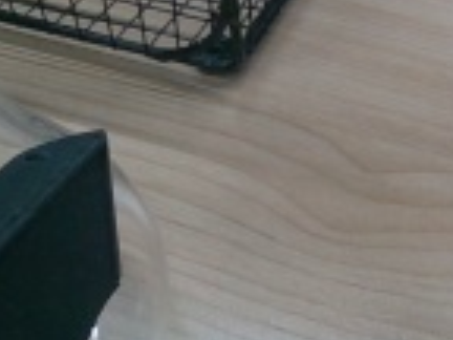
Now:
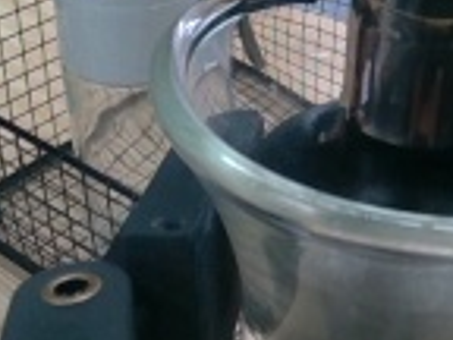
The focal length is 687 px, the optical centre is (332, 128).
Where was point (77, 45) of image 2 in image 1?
out of view
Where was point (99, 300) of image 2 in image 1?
on the gripper
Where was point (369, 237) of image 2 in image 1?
out of view
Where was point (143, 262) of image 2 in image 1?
on the gripper
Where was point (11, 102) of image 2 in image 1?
out of view
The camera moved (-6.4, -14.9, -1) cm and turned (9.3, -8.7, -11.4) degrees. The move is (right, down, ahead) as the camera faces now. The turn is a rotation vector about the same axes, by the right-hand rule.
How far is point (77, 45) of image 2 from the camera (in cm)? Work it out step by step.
Same point in image 1: out of view, so can't triangulate
Estimated depth ≈ 27.2 cm
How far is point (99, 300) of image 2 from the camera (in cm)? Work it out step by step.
Same point in image 1: it moves with the camera, so can't triangulate
Estimated depth ≈ 6.5 cm
